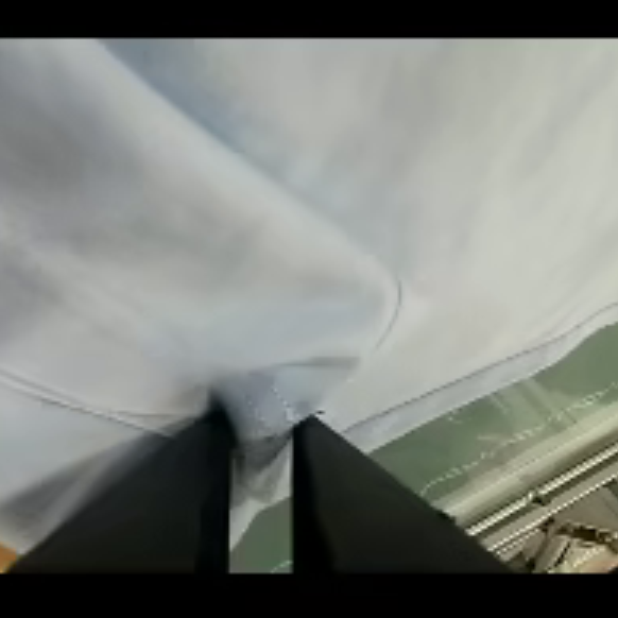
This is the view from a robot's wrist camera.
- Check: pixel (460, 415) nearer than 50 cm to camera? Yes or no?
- Yes
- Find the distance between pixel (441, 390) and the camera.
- 24.1 cm
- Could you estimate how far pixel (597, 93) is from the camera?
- 17.8 cm
